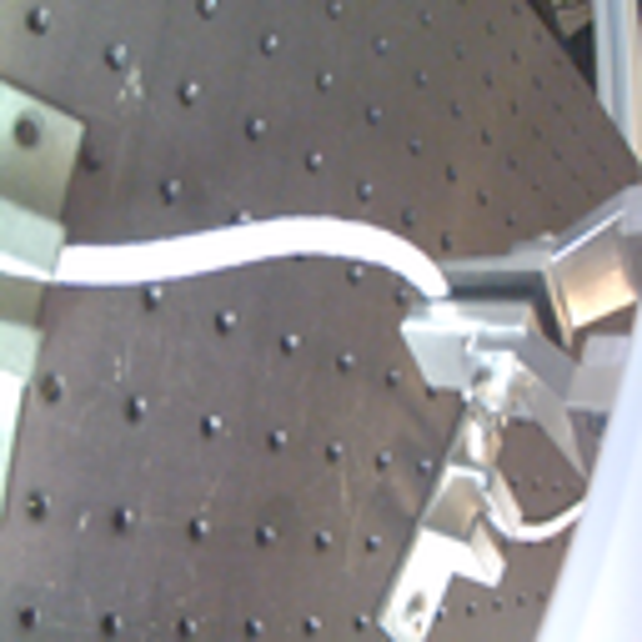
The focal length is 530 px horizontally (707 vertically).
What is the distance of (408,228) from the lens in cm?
20.9

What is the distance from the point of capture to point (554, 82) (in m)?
0.29

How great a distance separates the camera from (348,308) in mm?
189

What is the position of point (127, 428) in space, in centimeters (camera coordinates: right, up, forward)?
(-5.3, -2.3, 14.0)

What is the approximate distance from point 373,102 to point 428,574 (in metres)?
0.15

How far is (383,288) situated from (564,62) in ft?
0.69

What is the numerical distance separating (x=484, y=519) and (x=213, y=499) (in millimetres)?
144

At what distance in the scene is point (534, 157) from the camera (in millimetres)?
274

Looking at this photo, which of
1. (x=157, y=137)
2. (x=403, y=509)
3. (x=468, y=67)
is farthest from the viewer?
(x=468, y=67)

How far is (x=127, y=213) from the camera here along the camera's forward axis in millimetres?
141

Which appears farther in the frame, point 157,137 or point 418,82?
point 418,82

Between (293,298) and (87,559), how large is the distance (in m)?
0.09

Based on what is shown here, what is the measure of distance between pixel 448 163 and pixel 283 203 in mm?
91

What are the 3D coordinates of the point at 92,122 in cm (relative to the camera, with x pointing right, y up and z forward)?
(-6.3, 4.1, 13.5)

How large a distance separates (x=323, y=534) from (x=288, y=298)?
0.07 m

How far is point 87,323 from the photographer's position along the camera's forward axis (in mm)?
134

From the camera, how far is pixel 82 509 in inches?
5.18

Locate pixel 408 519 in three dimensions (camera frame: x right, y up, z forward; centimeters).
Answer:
(3.8, -6.1, 20.7)

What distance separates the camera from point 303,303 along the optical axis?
17.8 centimetres

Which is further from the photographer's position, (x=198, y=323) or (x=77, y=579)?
(x=198, y=323)

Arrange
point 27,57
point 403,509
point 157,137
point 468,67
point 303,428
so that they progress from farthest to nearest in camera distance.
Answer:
point 468,67
point 403,509
point 303,428
point 157,137
point 27,57

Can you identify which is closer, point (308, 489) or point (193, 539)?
point (193, 539)

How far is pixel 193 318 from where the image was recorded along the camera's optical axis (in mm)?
153
